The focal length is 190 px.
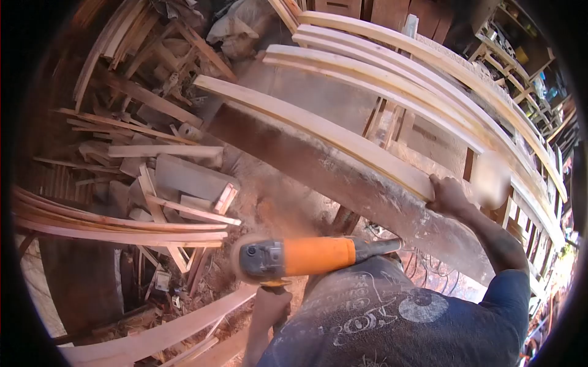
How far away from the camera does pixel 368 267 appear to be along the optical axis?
1.212ft

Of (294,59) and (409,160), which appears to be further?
(294,59)

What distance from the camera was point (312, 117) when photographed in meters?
0.556

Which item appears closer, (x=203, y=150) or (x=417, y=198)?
(x=417, y=198)

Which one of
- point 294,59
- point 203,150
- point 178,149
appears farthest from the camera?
point 203,150

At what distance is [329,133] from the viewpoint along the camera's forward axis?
53.9 cm

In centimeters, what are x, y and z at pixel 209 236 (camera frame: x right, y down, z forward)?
(-73.8, 39.0, 139.6)

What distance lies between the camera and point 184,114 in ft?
4.745

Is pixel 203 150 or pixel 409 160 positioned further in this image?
pixel 203 150

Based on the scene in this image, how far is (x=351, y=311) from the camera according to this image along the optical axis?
21.9 centimetres

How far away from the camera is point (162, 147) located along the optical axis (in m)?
1.236

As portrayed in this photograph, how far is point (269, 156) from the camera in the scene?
23.80 inches

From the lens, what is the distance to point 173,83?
128.5 centimetres

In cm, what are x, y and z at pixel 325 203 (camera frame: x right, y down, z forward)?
(18.9, 10.5, 137.9)

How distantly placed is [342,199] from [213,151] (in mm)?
1322

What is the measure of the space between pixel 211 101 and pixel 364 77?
65.94 inches

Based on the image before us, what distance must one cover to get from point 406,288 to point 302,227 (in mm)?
1165

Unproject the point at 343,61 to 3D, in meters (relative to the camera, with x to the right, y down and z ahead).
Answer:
(0.162, -0.467, 0.560)

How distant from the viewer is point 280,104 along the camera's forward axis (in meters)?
0.555

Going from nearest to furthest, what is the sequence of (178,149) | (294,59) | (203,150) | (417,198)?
(417,198), (294,59), (178,149), (203,150)

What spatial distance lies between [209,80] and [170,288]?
199.0 centimetres

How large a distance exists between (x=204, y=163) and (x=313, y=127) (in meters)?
1.177

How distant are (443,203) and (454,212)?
0.035m
